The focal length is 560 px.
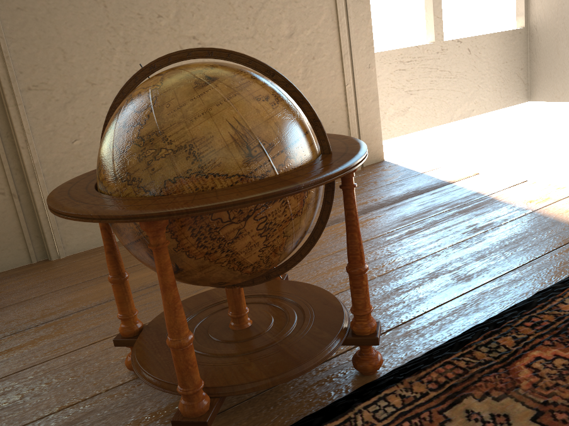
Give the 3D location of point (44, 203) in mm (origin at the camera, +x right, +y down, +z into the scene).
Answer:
(-1887, -74, 4435)

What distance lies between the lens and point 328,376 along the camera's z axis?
8.03 ft

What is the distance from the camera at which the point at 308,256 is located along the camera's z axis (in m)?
3.83

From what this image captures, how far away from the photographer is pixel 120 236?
6.91ft

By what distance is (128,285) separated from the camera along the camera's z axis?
2606 millimetres

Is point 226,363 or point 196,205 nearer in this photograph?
point 196,205

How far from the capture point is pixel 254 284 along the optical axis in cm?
242

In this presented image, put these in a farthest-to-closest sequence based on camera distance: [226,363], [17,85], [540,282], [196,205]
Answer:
[17,85], [540,282], [226,363], [196,205]

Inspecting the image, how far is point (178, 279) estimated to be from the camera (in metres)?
2.16

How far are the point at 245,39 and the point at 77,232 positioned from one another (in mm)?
2238

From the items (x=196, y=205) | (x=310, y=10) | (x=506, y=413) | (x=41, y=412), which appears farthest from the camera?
(x=310, y=10)

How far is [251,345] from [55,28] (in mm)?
3156

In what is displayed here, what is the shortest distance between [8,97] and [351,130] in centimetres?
321

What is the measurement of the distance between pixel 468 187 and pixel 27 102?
3.64 m

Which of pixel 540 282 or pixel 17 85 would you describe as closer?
pixel 540 282

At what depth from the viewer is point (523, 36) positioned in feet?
27.9

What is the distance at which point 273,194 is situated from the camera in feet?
5.72

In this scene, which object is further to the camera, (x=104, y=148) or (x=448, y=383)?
(x=448, y=383)

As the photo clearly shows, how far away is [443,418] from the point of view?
6.70 ft

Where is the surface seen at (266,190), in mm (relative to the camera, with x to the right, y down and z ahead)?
(-57, -69, 1754)

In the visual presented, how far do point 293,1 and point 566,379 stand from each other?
4185mm

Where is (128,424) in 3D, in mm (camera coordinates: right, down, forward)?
(-645, 878, 2328)

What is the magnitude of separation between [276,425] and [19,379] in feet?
4.73
